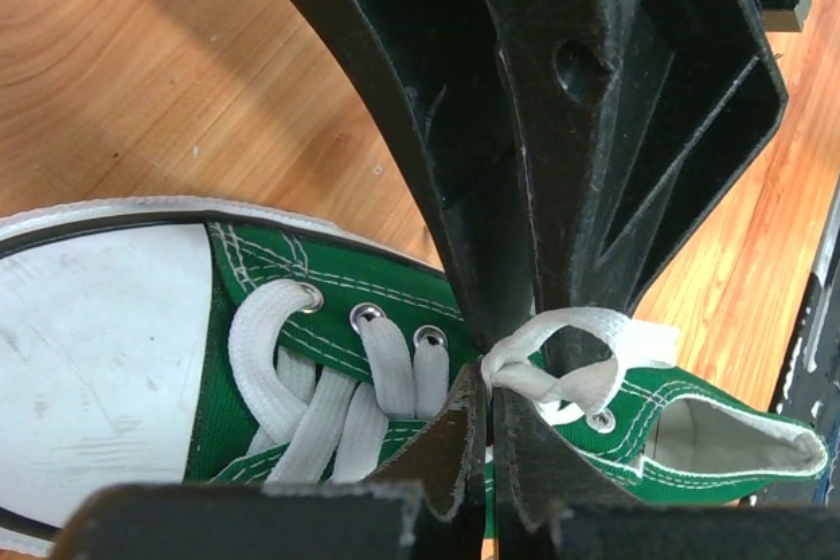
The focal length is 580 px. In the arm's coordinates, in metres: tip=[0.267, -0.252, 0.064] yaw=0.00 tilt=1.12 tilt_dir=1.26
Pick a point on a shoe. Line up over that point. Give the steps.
Shoe: at (171, 337)
Where the gripper would land: (491, 377)
Error right in the image ≈ -0.072 m
Error up in the image ≈ 0.007 m
Image right, in the arm's axes = (cos(yaw), sin(yaw)) = (cos(0.00), sin(0.00)) = (1.000, 0.000)
Image up, in the arm's axes = (-sin(yaw), cos(yaw)) = (0.000, 1.000)
Move = error right · image right + error up · image up = -0.072 · (1.000, 0.000) + 0.007 · (0.000, 1.000) = (-0.072, 0.007) m
Goal = tip + move = (0.267, -0.252) + (-0.072, 0.007) = (0.195, -0.245) m
Distance to move = √((-0.072)² + 0.007²) = 0.072 m
Lined up before the move (within 0.02 m)? 0.072 ≥ 0.02, so no
